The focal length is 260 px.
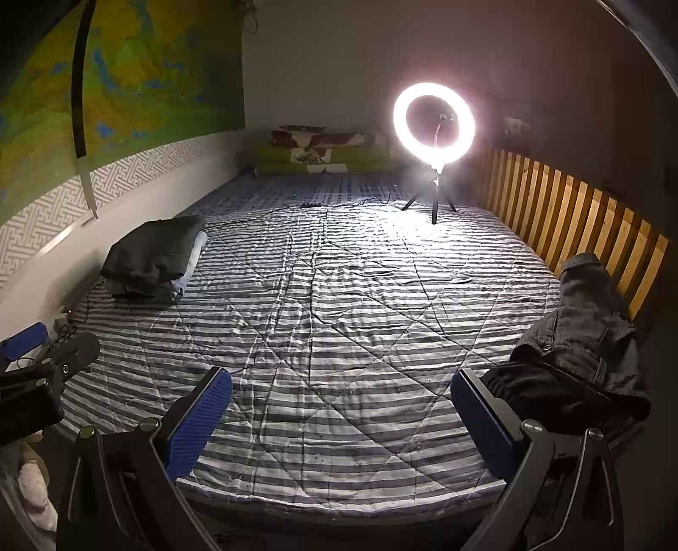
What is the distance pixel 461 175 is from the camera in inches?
42.48

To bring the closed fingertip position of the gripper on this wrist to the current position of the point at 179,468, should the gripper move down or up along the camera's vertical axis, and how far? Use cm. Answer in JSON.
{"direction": "down", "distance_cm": 2.0}

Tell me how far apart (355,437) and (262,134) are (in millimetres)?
2122

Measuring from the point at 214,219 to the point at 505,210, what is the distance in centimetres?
116.2

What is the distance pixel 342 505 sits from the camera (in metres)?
0.213

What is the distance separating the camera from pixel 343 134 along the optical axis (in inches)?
56.85

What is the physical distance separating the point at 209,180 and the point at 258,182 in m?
0.318

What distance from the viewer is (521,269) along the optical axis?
575 millimetres

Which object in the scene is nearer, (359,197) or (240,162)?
(359,197)

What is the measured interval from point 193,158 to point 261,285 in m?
1.116

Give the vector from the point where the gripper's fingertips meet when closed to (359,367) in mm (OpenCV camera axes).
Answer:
(26, 77, 250)

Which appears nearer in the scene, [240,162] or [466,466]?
[466,466]

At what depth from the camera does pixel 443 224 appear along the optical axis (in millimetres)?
789

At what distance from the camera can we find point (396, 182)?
124.2 cm

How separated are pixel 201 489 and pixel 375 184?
1.309 meters

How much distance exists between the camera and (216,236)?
801 millimetres

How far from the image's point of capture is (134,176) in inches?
28.80

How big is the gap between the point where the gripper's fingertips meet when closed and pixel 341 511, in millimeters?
210

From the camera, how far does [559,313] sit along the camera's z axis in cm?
38.1

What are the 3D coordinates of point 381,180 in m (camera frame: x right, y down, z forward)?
(0.210, -0.592, 1.295)

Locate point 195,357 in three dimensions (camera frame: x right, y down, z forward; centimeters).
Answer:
(-25.5, 11.6, 39.4)

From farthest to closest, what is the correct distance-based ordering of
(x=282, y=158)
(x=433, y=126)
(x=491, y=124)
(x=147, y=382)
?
1. (x=282, y=158)
2. (x=491, y=124)
3. (x=433, y=126)
4. (x=147, y=382)

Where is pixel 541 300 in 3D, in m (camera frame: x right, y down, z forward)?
(0.460, 0.021, 0.475)

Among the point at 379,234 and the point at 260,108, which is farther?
the point at 260,108

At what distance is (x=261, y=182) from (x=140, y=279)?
3.856 feet

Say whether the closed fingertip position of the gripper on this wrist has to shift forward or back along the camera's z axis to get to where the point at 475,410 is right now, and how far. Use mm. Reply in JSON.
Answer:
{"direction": "back", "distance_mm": 48}

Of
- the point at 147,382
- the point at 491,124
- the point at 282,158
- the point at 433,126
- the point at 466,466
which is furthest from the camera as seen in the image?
the point at 282,158
